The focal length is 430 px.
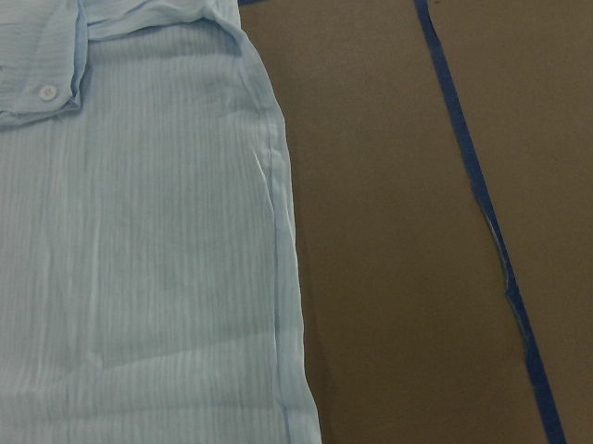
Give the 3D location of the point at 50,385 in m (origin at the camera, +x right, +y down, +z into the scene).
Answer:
(-0.151, 0.101, 0.261)

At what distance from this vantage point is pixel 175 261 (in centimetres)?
27.9

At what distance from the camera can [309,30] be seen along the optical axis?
1.052 ft

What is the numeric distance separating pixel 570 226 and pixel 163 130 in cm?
27.7

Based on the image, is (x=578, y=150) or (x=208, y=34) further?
(x=208, y=34)

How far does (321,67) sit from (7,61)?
241mm

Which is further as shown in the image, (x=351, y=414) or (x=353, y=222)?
(x=353, y=222)

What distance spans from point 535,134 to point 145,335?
286mm

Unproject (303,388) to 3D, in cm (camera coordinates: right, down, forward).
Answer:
(0.3, 9.8, 24.9)

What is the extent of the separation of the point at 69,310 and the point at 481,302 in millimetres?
258

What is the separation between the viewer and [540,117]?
290 mm

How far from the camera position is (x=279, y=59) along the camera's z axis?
31.5 centimetres

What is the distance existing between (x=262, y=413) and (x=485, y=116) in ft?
0.79

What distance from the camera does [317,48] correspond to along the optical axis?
31.6 cm

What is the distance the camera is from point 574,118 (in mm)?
288

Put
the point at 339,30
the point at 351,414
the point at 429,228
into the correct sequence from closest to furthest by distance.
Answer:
the point at 351,414 → the point at 429,228 → the point at 339,30

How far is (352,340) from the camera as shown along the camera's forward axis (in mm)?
260

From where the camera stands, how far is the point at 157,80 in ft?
1.04

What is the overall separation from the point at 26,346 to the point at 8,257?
6.1 cm

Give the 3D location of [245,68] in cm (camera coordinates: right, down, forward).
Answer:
(-3.8, -11.1, 31.2)

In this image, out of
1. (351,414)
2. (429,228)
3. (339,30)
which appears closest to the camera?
(351,414)

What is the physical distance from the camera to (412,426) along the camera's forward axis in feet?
0.81

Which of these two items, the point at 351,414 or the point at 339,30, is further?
the point at 339,30
